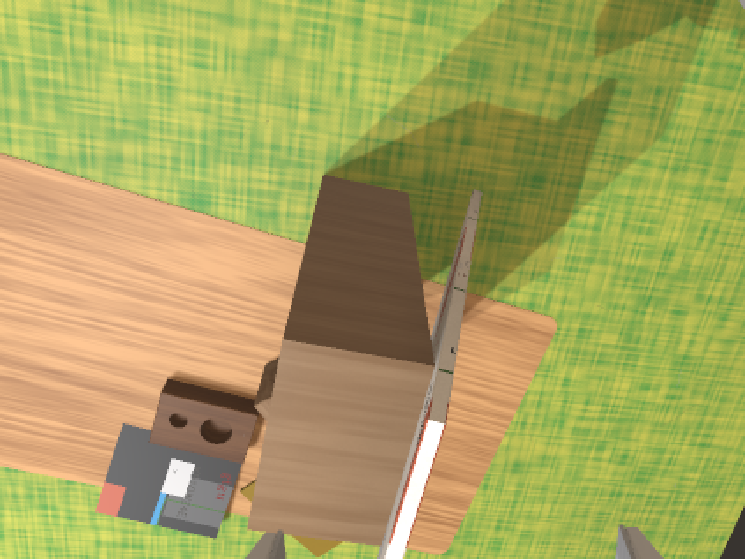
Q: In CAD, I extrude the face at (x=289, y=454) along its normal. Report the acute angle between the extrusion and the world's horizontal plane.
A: approximately 90 degrees
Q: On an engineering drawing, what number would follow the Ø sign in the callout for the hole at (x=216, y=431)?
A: approximately 2.1 centimeters
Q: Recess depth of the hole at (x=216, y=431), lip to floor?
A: approximately 1.1 centimeters
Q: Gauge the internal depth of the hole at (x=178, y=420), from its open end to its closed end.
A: approximately 0.7 centimeters
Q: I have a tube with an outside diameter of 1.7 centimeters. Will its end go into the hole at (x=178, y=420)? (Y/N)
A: N
